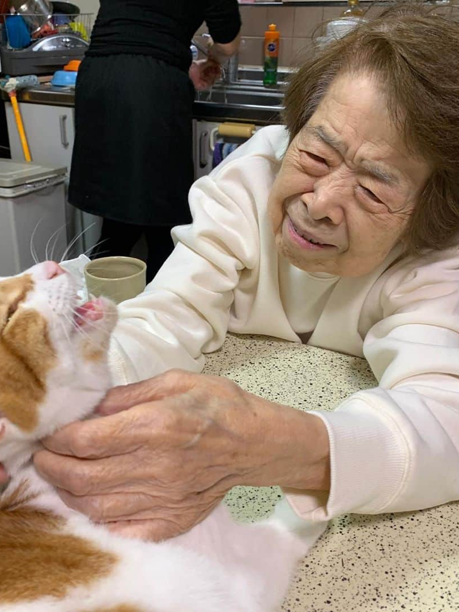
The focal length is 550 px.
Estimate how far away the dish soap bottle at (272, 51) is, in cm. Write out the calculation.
Edges: (272, 23), (269, 87)
Physical size ≈ 31.2 cm
Size in pixels = √((272 - 269)² + (87 - 23)²) = 64 px
Distance from the camera = focal length · physical size / size in pixels = 550 · 31.2 / 64 = 268.1 cm
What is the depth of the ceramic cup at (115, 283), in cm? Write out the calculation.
Edges: (85, 280), (145, 280)
Physical size ≈ 11.7 cm
Size in pixels = 145 - 85 = 60 px
Distance from the camera = focal length · physical size / size in pixels = 550 · 11.7 / 60 = 107.2 cm
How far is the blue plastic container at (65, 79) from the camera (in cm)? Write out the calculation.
Edges: (51, 80), (76, 80)
Physical size ≈ 12.3 cm
Size in pixels = 76 - 51 = 25 px
Distance from the camera = focal length · physical size / size in pixels = 550 · 12.3 / 25 = 270.6 cm
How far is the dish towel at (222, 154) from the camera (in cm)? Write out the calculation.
Edges: (211, 169), (239, 144)
Physical size ≈ 14.9 cm
Size in pixels = √((239 - 211)² + (169 - 144)²) = 38 px
Distance from the camera = focal length · physical size / size in pixels = 550 · 14.9 / 38 = 215.7 cm
